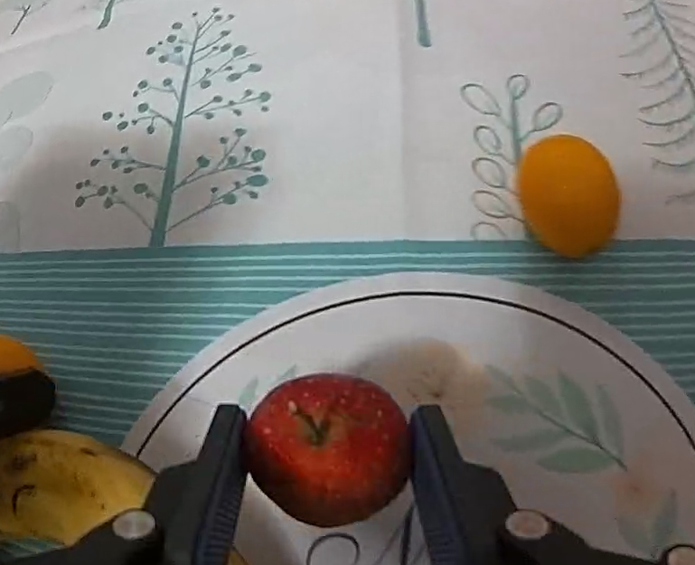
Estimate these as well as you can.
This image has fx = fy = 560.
the plate @ <643, 441> vs the surface at <173, 522> nearer: the surface at <173, 522>
the apple @ <326, 447> distance from viewpoint: 10.4 cm
the surface at <298, 420> camera range: 10.6 cm
the surface at <189, 419> distance to camera: 16.2 cm
